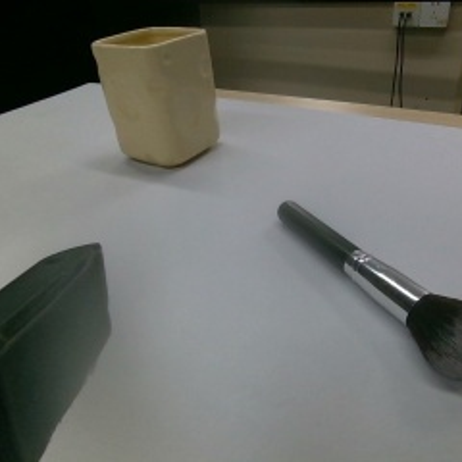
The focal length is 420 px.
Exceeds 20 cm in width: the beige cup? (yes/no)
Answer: no
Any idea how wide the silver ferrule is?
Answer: 2.0 cm
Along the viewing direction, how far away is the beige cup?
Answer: 33.3 cm
